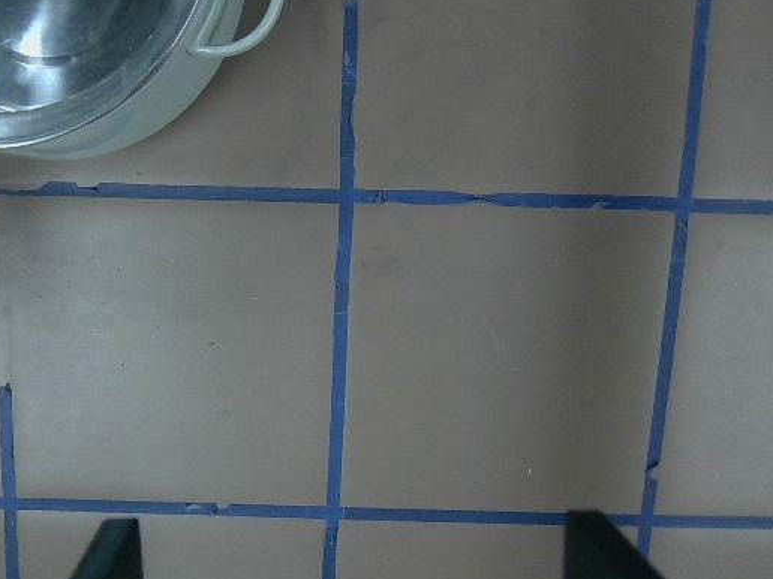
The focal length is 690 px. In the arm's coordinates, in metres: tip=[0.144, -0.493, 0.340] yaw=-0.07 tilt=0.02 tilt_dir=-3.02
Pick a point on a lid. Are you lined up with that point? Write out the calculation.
Lid: at (9, 8)
Where the gripper would land: (323, 313)
Error right in the picture ≈ -0.187 m
Error up in the picture ≈ 0.200 m
Picture right, in the arm's axes = (cos(yaw), sin(yaw)) = (cos(-0.07), sin(-0.07)) = (0.998, -0.070)
Picture up, in the arm's axes = (-sin(yaw), cos(yaw)) = (0.070, 0.998)
Move = error right * picture right + error up * picture up = -0.187 * (0.998, -0.070) + 0.200 * (0.070, 0.998) = (-0.173, 0.213) m
New position = tip + move = (0.144, -0.493) + (-0.173, 0.213) = (-0.029, -0.280) m
Length of the move = sqrt((-0.173)^2 + 0.213^2) = 0.274 m
Lined up (within 0.02 m)? 0.274 >= 0.02, so no
